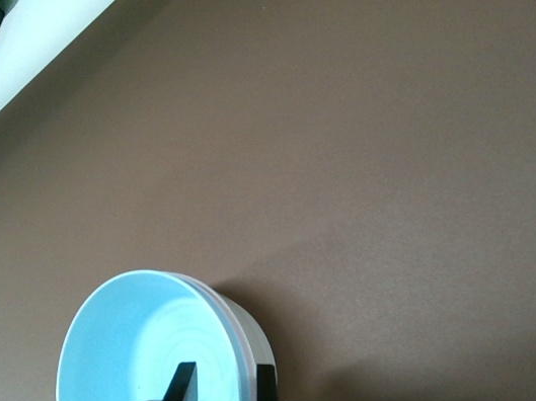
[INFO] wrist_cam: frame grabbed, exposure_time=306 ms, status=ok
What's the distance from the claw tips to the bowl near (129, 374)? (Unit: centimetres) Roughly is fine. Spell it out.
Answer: Ten centimetres
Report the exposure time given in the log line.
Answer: 306 ms
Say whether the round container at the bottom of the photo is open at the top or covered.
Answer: Open at the top
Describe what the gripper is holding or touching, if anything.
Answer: The gripper's black fingers are on either side of the rim of a bowl-like container, apparently gripping it.
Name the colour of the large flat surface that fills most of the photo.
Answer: The surface is brown.
